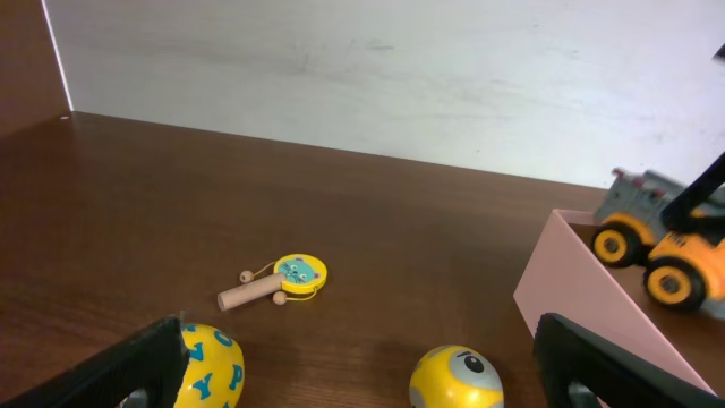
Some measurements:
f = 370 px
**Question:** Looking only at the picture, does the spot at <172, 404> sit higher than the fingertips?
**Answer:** no

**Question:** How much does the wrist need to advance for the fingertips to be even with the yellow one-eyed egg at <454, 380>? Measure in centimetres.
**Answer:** 7.8 cm

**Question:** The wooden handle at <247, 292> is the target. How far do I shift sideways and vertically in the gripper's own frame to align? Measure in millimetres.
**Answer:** 97 mm left; 129 mm down

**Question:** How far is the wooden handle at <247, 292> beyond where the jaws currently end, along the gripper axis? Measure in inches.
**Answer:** 6.8 in

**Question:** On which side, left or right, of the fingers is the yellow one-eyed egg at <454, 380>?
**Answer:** right

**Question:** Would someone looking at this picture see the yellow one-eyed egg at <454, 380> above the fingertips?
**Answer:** no

